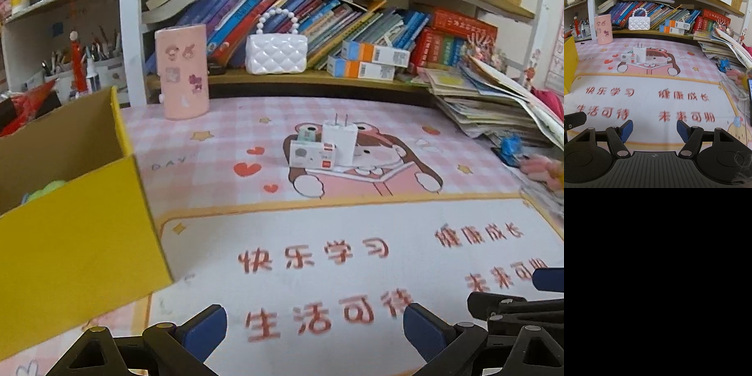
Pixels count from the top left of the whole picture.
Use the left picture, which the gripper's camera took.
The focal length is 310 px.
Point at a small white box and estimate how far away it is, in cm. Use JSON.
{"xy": [313, 155], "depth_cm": 36.7}
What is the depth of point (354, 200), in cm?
34.0
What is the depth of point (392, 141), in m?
0.47
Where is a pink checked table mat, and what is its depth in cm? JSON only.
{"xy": [356, 213], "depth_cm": 32.1}
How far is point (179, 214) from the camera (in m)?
0.29
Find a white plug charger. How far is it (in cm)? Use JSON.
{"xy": [340, 142], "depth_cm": 37.4}
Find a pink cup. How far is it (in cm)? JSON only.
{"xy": [183, 72], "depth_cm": 41.5}
